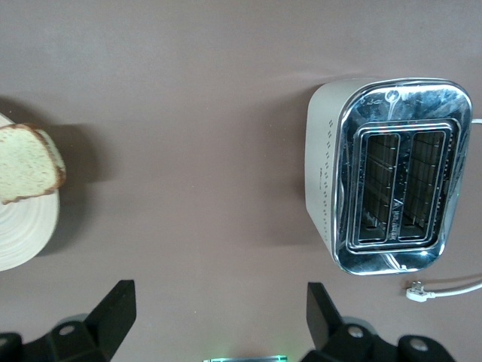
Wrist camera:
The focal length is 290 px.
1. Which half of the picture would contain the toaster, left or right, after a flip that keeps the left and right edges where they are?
right
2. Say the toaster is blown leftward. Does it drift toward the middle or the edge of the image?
the middle
